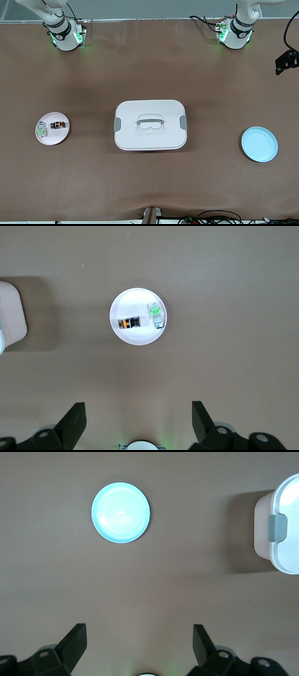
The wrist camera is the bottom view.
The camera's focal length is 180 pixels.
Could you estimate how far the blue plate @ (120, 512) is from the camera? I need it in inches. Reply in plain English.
Estimated at 22.9 inches.
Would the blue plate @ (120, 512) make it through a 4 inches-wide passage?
No
